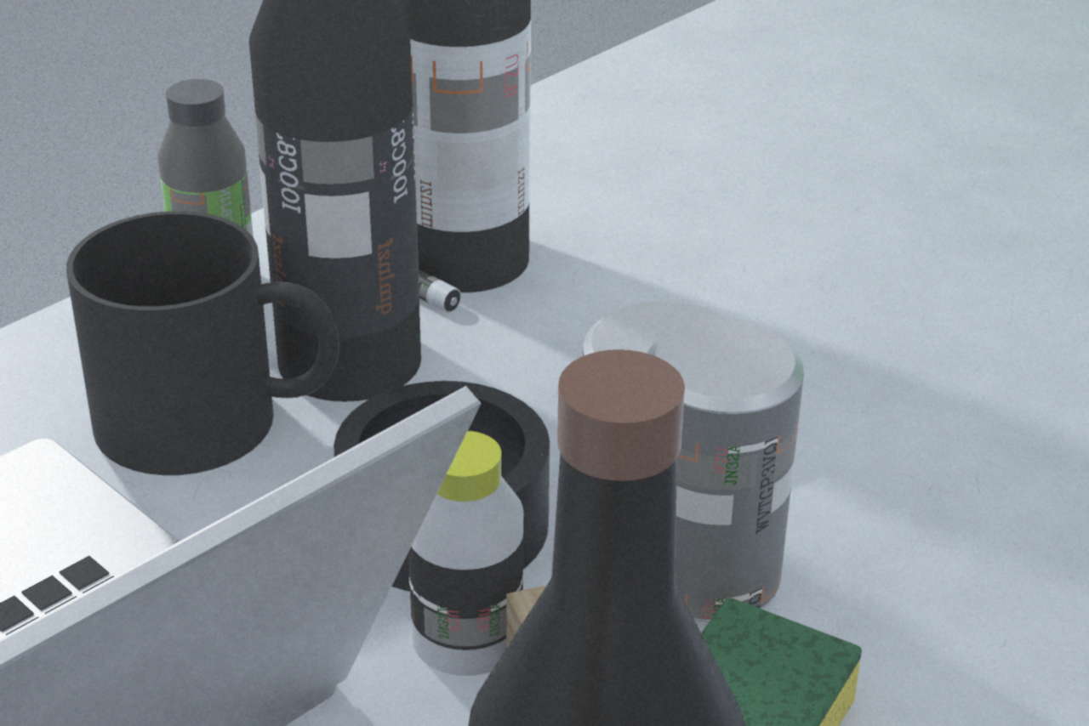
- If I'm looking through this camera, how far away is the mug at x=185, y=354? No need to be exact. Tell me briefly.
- 85 cm, roughly.
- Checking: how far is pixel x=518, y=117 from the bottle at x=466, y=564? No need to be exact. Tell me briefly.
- They're about 32 cm apart.
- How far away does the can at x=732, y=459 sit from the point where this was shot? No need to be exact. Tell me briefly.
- 75 cm.
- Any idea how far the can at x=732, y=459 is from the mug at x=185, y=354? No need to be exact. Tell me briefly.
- About 27 cm, straight-line.
